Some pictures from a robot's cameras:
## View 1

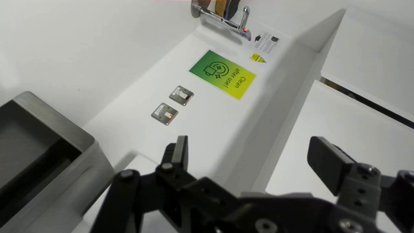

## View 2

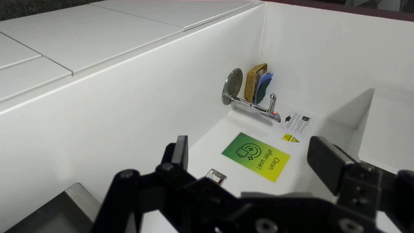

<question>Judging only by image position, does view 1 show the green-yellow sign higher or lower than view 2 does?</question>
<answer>higher</answer>
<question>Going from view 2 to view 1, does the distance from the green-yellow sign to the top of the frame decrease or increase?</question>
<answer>decrease</answer>
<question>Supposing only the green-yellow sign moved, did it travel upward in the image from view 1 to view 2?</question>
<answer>no</answer>
